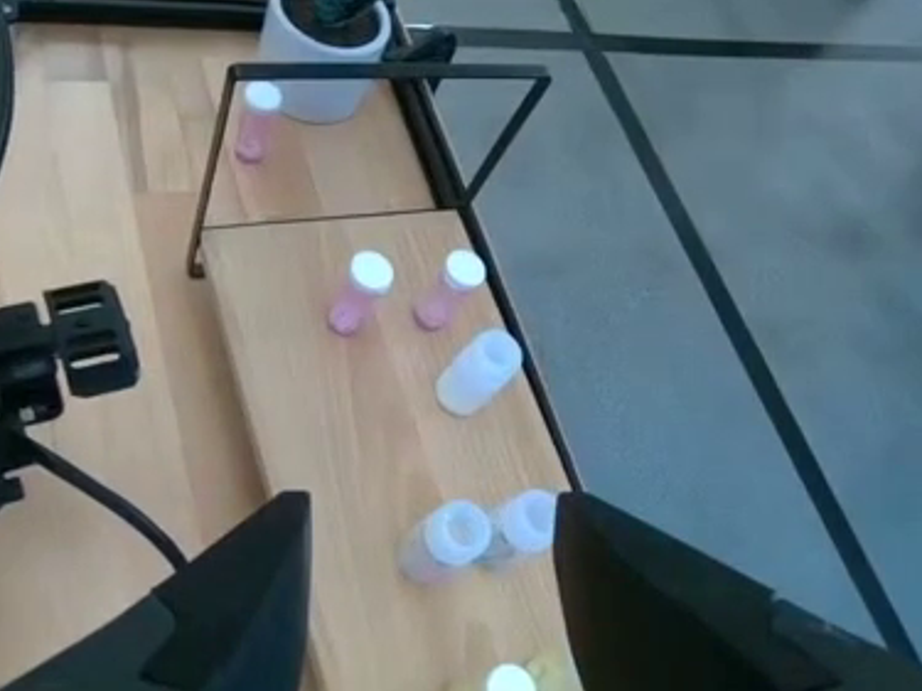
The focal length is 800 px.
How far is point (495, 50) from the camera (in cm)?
215.4
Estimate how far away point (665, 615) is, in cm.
7.4
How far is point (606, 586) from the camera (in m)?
0.086
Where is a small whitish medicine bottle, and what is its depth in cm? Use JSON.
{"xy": [448, 539], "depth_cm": 41.5}
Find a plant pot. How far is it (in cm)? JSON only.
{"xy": [318, 102], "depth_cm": 63.3}
